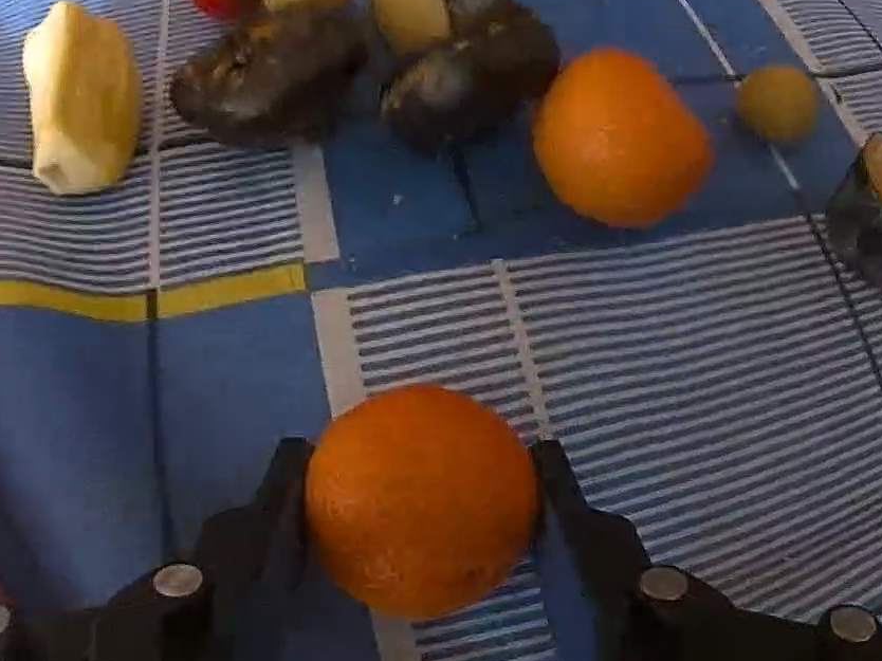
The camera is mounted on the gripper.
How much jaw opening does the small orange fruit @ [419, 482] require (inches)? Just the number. 1.4
